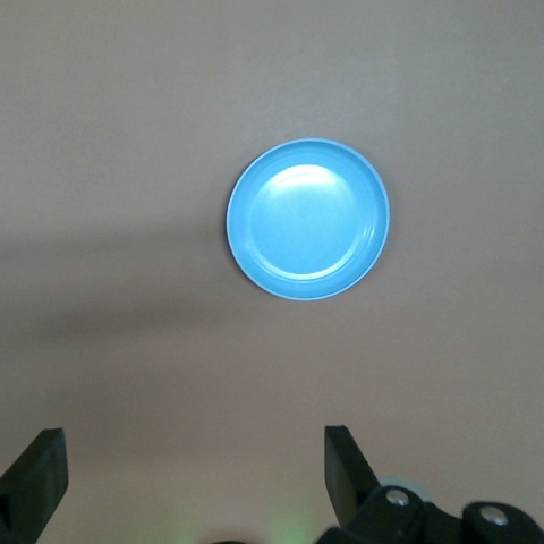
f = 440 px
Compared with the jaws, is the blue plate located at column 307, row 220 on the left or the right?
Right.

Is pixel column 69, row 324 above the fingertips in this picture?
Yes.

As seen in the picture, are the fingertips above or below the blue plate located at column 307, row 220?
Below.

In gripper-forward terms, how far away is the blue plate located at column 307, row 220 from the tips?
39.2 centimeters.

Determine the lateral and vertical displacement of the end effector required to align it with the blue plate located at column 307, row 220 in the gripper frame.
Right: 11.6 centimeters / up: 8.1 centimeters.

